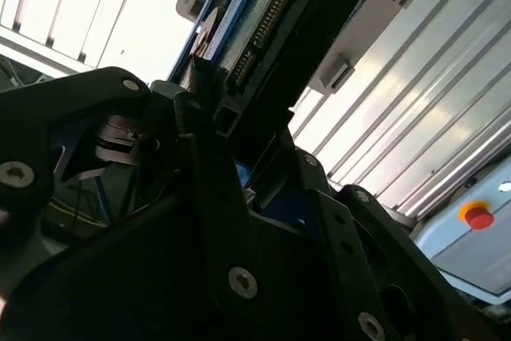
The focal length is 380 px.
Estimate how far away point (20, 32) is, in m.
0.439
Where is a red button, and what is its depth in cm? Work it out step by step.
Position in the image: (478, 218)
Endpoints: (470, 226), (486, 210)
Apparent size = √((486 - 470)² + (226 - 210)²) = 23 px
Real size ≈ 2.8 cm
Distance from the camera = focal length × real size / apparent size = 380 × 2.8 / 23 = 46.3 cm
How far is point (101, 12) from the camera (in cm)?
42.5
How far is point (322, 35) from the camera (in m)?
0.113
